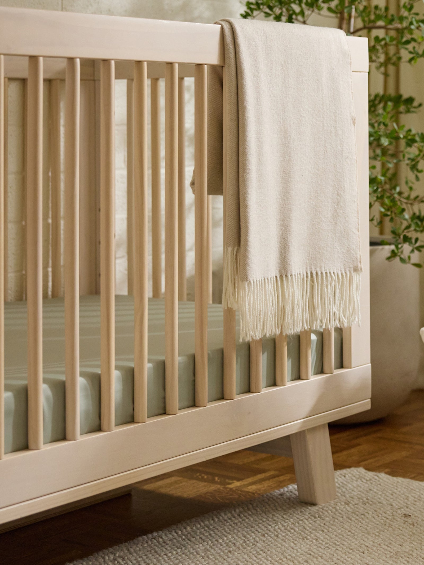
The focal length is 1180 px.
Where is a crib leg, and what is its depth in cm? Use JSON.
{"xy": [314, 465], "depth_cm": 225.6}
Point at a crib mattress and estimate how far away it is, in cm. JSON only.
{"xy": [126, 364], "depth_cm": 185.1}
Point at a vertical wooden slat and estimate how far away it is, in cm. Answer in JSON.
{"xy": [35, 249], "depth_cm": 164.0}
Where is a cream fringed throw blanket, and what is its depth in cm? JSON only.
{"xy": [287, 178], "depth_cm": 197.1}
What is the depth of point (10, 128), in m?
2.52
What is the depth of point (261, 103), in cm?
190.7
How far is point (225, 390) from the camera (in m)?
1.99
